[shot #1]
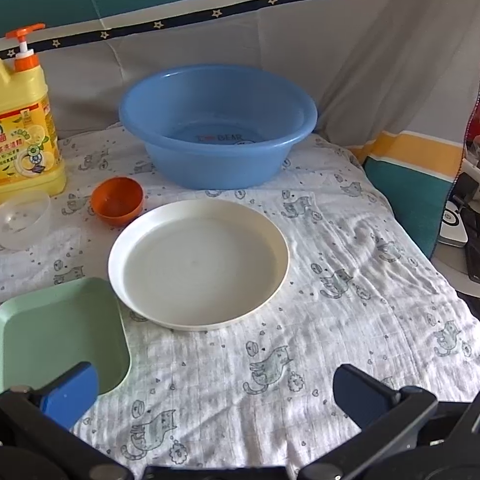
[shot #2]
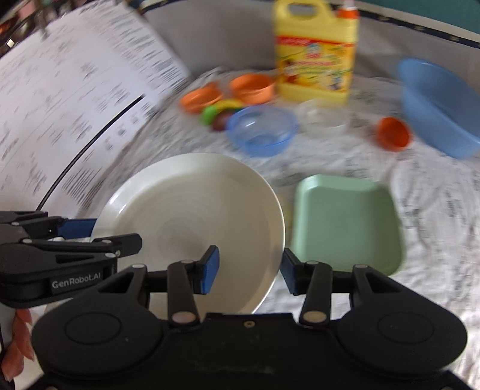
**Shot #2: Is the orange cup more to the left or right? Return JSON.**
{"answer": "right"}

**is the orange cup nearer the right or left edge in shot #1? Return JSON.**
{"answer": "left"}

